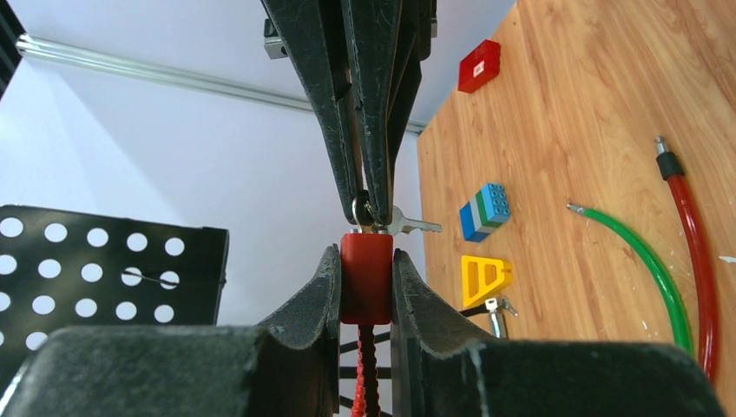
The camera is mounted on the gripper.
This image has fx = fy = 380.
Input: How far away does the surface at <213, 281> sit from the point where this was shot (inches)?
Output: About 18.7 in.
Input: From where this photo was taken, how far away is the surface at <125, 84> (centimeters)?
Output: About 86.8 cm.
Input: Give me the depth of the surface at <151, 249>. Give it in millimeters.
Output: About 462 mm.
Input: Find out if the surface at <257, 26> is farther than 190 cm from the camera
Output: Nope.
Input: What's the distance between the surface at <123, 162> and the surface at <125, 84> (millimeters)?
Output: About 210 mm.
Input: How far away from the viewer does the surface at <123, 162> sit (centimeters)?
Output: About 79.7 cm.
